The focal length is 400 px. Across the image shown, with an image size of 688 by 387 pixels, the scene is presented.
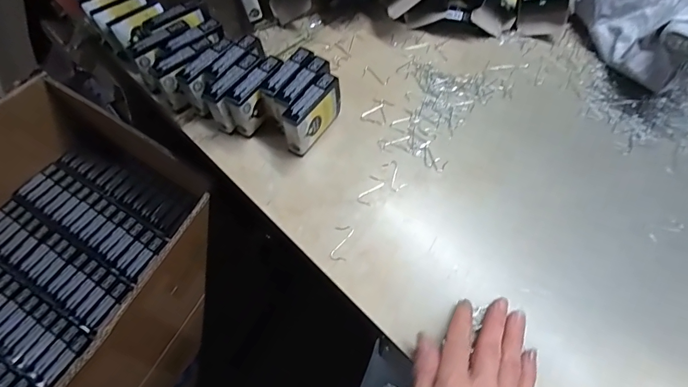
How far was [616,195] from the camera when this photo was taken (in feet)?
1.32

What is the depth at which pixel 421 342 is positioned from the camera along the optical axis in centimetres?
31.0

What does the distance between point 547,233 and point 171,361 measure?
1.617ft

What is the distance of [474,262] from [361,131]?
0.18 metres

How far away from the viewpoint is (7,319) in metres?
0.52

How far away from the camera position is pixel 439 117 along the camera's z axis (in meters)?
0.45

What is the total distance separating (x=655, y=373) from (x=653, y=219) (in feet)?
0.48

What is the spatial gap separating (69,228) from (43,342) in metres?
0.15

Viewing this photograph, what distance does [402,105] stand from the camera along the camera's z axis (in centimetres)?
45.8

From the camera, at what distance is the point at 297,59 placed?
16.47 inches

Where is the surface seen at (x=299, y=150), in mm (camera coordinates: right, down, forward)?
(-46, -45, 415)

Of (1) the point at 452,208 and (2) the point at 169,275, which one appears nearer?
(1) the point at 452,208

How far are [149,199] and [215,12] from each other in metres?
0.29

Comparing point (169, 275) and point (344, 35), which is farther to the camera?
point (344, 35)

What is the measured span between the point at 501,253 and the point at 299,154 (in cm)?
22.0

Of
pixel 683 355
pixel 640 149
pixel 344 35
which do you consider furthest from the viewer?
pixel 344 35

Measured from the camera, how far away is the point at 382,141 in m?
0.43

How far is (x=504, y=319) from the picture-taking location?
1.074ft

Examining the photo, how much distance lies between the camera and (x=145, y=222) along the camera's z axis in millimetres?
578

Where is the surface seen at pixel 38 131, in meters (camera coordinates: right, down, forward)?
(-0.458, -0.093, 0.600)

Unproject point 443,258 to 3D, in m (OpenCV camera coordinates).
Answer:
(0.091, 0.059, 0.366)

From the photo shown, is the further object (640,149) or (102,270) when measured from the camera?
(102,270)

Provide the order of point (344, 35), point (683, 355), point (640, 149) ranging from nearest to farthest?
point (683, 355) < point (640, 149) < point (344, 35)
